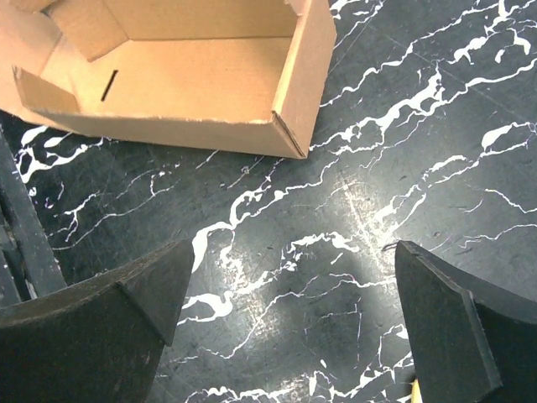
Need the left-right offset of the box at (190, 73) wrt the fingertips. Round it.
left by 8 centimetres
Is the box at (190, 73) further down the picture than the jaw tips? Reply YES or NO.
NO
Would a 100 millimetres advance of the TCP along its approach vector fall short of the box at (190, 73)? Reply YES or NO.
YES
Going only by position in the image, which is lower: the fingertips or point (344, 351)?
point (344, 351)
